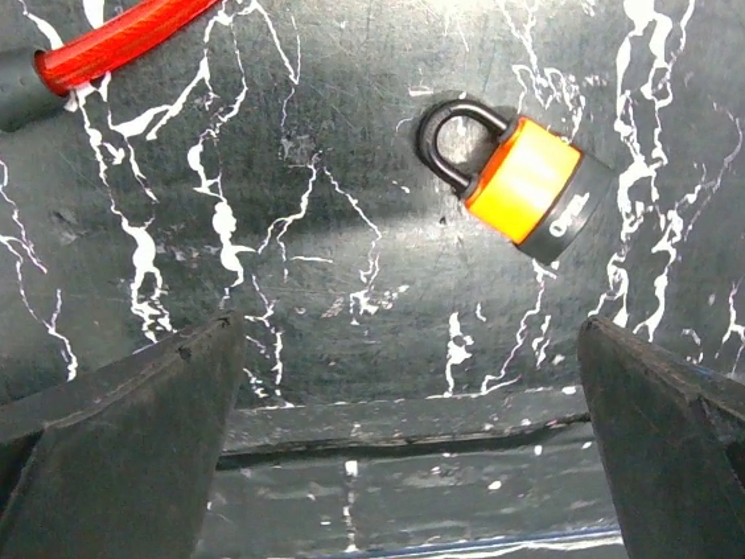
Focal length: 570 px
Planning a pinch grasp: is the lock narrower than the 27 millimetres finger gap?
A. No
B. Yes
A
If I'm looking through this camera, how far away is the lock?
A. 115 millimetres
B. 214 millimetres
B
